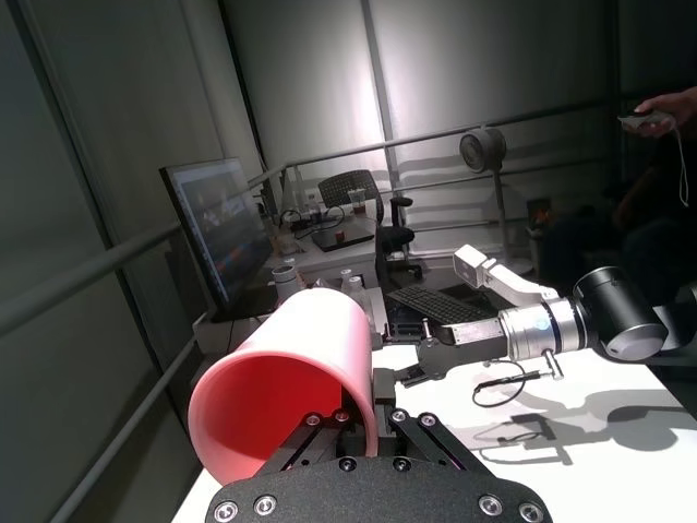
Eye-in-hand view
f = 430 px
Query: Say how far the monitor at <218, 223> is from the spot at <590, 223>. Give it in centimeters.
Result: 196.7 cm.
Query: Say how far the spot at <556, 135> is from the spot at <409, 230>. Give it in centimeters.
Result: 119.2 cm.
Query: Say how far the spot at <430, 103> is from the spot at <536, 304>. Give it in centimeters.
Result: 280.8 cm.
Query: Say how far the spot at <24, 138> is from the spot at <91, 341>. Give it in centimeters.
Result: 52.2 cm.
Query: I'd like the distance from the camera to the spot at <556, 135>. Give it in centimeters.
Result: 292.8 cm.
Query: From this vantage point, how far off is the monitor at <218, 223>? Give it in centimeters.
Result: 111.8 cm.
